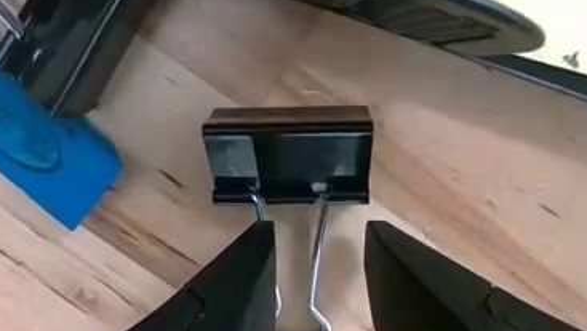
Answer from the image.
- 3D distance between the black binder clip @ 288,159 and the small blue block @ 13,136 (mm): 58
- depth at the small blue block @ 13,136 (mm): 107
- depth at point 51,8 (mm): 98
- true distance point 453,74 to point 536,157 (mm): 25
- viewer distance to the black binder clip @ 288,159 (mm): 102
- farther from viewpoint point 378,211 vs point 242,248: point 378,211
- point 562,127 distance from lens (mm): 108
